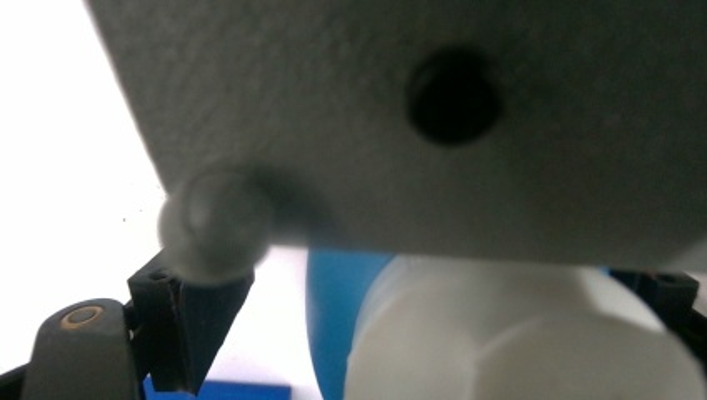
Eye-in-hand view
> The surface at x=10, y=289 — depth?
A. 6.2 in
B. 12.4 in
B.
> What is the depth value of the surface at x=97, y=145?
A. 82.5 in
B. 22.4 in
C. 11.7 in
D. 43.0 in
C.
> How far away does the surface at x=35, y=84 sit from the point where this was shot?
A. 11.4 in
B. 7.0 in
A.
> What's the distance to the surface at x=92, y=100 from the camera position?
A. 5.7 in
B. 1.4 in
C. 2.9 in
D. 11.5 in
D.
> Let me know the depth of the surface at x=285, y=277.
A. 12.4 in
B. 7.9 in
A.
